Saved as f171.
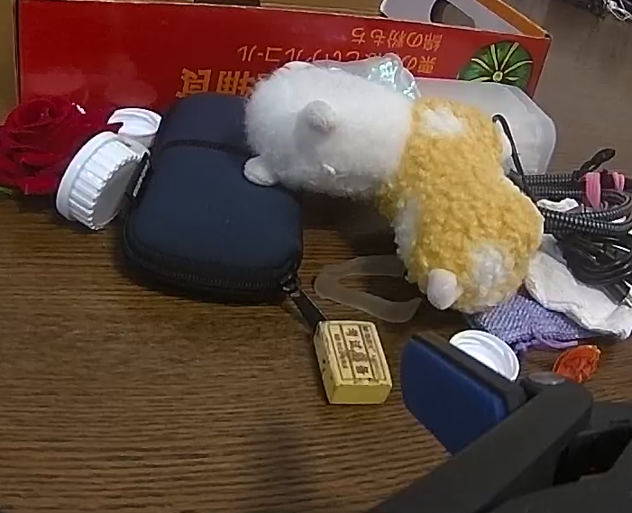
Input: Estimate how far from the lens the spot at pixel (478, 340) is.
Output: The spot at pixel (478, 340) sits about 26.2 cm away.
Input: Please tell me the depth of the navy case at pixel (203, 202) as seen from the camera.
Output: Estimated at 26.5 cm.
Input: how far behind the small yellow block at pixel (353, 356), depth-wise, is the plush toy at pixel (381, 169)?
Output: The plush toy at pixel (381, 169) is 3.6 cm farther back.
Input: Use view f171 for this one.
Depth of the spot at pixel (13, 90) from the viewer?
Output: The spot at pixel (13, 90) sits about 36.1 cm away.
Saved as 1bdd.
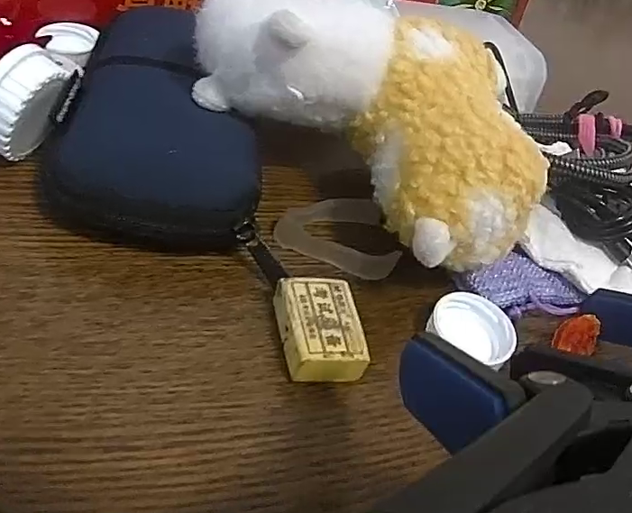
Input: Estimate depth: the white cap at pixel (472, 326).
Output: Depth: 21.4 cm.
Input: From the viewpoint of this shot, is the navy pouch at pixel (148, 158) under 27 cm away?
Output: Yes.
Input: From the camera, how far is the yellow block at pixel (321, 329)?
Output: Maybe 19.3 cm.
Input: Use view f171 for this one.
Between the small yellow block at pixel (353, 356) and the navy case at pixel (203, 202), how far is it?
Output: ~8.6 cm
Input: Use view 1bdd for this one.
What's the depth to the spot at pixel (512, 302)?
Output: 23.4 cm or so.
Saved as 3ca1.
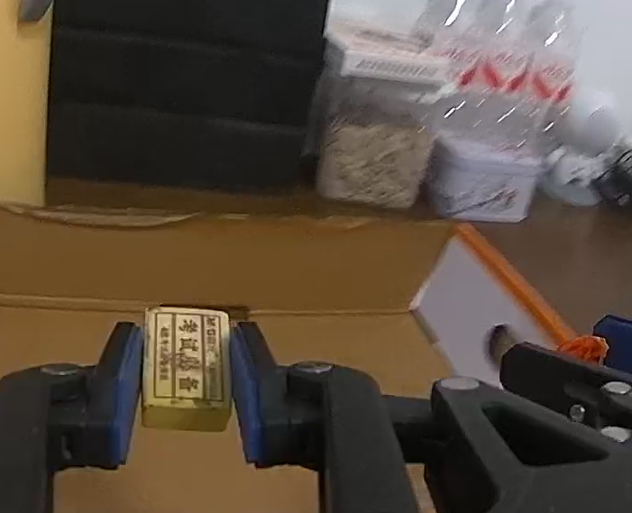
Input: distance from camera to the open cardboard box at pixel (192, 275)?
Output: The open cardboard box at pixel (192, 275) sits about 40.5 cm away.
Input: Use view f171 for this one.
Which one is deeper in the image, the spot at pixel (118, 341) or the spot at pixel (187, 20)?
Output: That would be the spot at pixel (187, 20).
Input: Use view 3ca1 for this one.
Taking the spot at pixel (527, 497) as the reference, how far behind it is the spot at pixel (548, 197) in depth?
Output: I'd say 67.5 cm.
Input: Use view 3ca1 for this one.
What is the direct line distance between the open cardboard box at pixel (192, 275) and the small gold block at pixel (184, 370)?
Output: About 28.1 cm.
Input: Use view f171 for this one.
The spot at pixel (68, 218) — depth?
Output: Its depth is about 26.6 cm.
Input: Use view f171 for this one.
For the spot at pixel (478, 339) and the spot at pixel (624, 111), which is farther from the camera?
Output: Farther: the spot at pixel (624, 111)
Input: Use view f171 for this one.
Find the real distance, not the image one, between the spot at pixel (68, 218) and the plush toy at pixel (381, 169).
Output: About 13.1 cm apart.
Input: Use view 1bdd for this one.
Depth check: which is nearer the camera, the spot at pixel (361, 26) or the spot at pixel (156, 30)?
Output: It's the spot at pixel (361, 26).
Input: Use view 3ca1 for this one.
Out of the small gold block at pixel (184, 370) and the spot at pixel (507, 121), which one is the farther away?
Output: I think the spot at pixel (507, 121).
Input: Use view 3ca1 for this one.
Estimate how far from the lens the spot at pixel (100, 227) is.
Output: It's 37.0 cm away.
